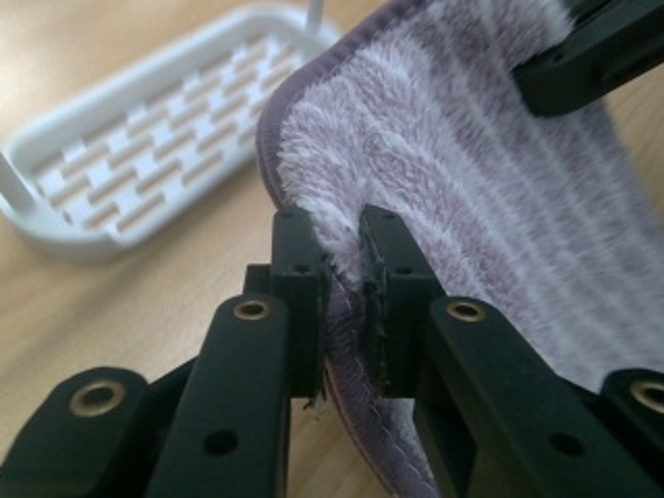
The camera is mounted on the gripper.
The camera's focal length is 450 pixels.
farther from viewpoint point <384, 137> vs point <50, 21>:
point <50, 21>
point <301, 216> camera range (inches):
3.9
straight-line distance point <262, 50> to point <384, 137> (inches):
5.3
